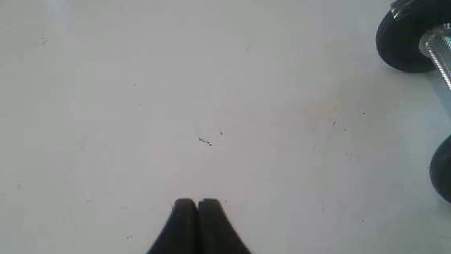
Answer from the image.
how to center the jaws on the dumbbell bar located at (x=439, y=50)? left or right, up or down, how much Depth aside, aligning with the dumbbell bar located at (x=439, y=50) needs a move of 0.199 meters right and 0.012 meters up.
